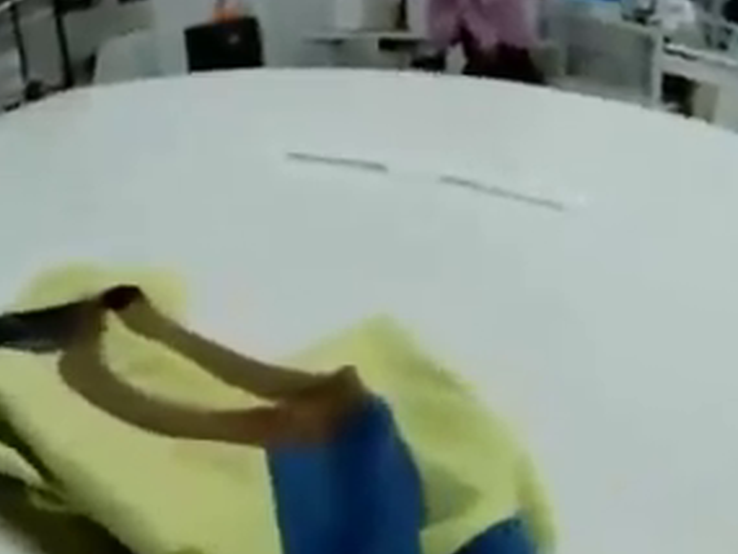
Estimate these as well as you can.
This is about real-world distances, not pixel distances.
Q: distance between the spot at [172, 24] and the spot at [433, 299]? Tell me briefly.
Straight line: 329.3 cm.

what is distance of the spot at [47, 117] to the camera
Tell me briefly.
About 108.1 cm from the camera.

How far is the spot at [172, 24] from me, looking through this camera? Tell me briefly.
Maybe 293.0 cm.

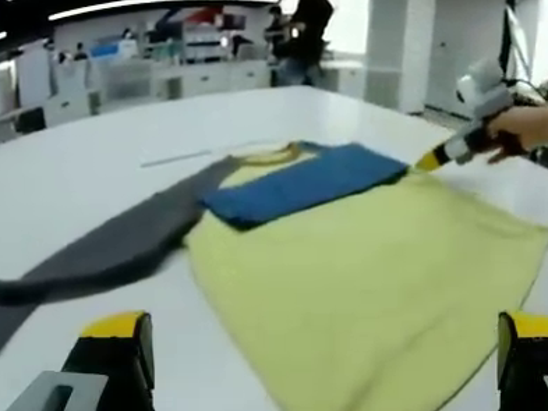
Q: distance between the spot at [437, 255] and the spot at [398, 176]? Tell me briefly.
Straight line: 18.1 cm.

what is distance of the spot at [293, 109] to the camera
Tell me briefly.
About 80.8 cm from the camera.

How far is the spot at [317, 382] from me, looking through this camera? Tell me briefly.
Maybe 15.9 cm.

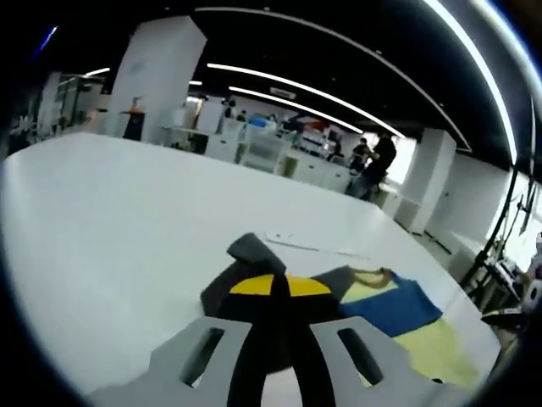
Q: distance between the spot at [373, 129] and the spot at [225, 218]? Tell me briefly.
Straight line: 651.9 cm.

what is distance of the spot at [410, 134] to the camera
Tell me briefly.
About 422.3 cm from the camera.

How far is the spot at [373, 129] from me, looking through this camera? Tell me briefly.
Maybe 536.5 cm.

